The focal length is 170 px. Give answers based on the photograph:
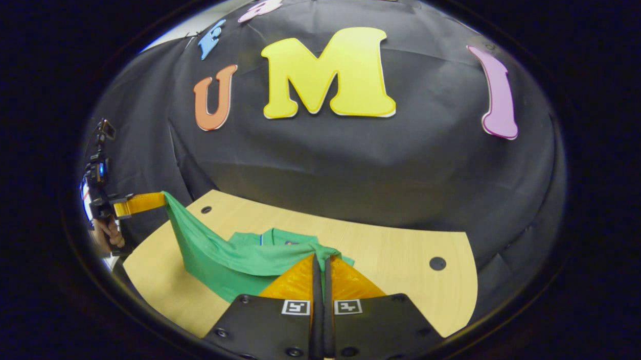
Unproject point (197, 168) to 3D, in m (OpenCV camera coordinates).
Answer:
(-0.644, -0.072, 0.674)

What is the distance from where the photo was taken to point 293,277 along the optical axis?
95mm

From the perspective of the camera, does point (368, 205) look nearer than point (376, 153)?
No

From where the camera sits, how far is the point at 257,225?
49.9cm

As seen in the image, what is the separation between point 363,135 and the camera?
35.6 centimetres

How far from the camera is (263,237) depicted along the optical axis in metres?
0.44

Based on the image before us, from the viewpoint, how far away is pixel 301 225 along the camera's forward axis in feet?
1.65

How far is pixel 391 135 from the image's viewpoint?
33.0 cm

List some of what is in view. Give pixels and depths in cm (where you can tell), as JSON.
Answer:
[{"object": "table", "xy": [402, 252], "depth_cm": 36.8}, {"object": "shirt", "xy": [233, 260]}]

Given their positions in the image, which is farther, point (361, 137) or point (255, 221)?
point (255, 221)

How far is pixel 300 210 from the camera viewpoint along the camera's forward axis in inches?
22.14

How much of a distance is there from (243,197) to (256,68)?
572mm

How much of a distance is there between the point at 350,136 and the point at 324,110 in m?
0.10

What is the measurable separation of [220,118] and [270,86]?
25.9cm

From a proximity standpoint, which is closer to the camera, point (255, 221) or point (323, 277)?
point (323, 277)

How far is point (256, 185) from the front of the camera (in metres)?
0.57

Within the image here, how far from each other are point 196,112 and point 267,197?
564 millimetres

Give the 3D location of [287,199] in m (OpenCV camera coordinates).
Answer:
(-0.114, 0.078, 0.553)
